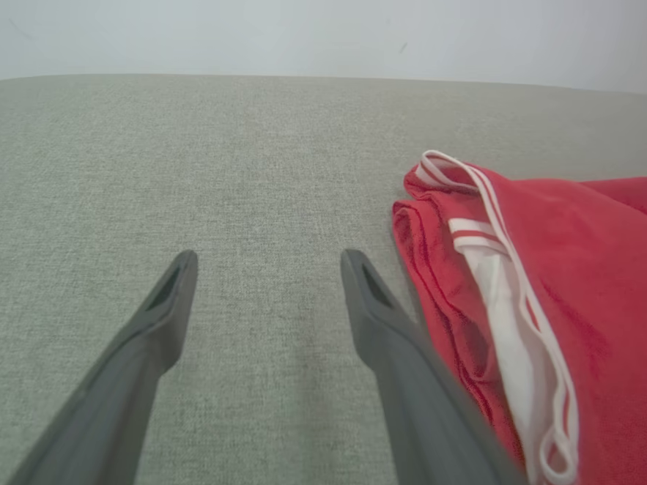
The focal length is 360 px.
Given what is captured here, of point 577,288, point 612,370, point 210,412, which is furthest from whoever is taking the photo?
point 577,288

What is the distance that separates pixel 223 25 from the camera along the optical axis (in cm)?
53.3

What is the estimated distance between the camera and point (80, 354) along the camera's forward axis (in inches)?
5.35

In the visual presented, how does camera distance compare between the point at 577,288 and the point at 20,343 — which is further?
the point at 577,288

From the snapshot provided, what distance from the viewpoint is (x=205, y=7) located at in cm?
51.5

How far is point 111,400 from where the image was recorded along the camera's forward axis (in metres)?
0.058

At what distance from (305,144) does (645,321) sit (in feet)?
0.687

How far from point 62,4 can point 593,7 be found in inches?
32.08

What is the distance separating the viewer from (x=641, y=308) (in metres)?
0.175

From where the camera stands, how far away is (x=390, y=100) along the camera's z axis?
352 millimetres

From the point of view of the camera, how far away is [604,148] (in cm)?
32.2

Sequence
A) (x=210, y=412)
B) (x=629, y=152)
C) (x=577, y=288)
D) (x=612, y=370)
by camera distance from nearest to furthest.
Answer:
1. (x=210, y=412)
2. (x=612, y=370)
3. (x=577, y=288)
4. (x=629, y=152)

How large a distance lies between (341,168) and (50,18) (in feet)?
1.849

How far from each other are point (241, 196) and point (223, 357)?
0.333 feet

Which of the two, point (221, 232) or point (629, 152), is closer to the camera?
point (221, 232)

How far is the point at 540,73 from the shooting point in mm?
660

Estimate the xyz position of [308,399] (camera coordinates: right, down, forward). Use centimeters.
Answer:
(-0.6, 6.3, 14.2)

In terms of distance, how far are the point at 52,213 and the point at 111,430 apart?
18.4cm

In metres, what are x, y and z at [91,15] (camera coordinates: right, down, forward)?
(-0.347, -0.346, 0.488)

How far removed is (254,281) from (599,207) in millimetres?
192

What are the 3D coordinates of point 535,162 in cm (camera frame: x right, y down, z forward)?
(15.5, -5.9, 28.7)

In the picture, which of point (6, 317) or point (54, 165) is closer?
point (6, 317)

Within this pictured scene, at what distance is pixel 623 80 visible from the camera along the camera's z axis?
68.8cm
